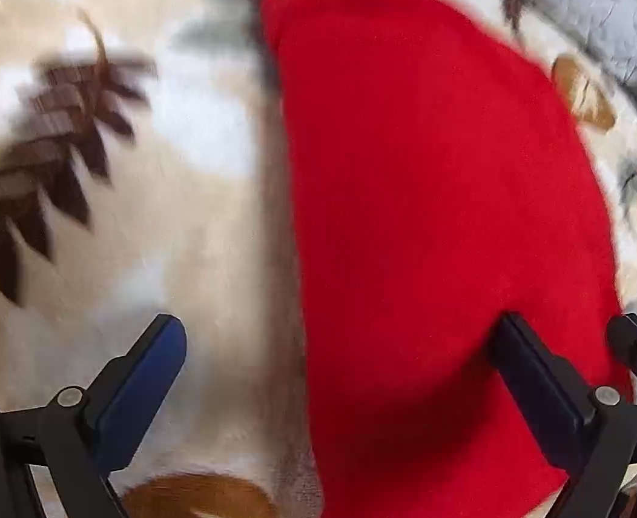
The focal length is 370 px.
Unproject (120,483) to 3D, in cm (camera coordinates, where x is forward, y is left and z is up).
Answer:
(9.2, 6.4, -7.5)

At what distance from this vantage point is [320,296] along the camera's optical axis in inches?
4.47

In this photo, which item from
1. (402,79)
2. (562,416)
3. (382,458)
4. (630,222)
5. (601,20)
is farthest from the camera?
(601,20)

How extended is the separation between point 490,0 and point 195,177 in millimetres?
351

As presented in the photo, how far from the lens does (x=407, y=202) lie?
4.32 inches

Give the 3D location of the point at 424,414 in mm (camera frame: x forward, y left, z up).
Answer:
(100, -30, -46)

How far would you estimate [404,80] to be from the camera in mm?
119

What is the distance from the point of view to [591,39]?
33.5 centimetres

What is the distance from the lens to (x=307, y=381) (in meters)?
0.12

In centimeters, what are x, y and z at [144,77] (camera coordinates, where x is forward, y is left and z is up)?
(13.0, 7.4, 7.3)

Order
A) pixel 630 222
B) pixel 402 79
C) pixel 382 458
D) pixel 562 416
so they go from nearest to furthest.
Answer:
pixel 562 416 < pixel 382 458 < pixel 402 79 < pixel 630 222

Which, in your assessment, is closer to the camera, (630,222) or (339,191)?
(339,191)

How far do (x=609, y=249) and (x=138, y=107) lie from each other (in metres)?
0.23

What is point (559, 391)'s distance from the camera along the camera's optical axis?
0.232 ft

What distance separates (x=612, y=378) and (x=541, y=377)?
11.2 centimetres

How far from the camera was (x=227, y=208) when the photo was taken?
131mm

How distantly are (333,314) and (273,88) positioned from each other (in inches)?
4.07

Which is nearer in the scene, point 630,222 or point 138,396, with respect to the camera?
point 138,396

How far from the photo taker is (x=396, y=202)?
0.11 m

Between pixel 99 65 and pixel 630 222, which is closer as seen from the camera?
pixel 99 65

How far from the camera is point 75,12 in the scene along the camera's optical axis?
122 millimetres

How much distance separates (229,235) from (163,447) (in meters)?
0.08

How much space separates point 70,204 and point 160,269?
0.04 m
